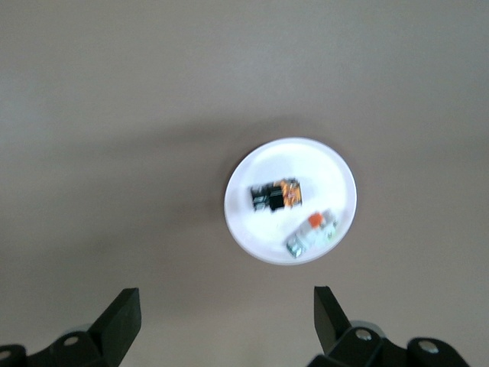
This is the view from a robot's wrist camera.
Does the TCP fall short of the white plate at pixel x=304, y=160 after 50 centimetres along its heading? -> no
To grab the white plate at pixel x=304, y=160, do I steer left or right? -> right
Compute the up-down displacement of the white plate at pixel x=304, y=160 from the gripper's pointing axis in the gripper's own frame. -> 6.5 centimetres up
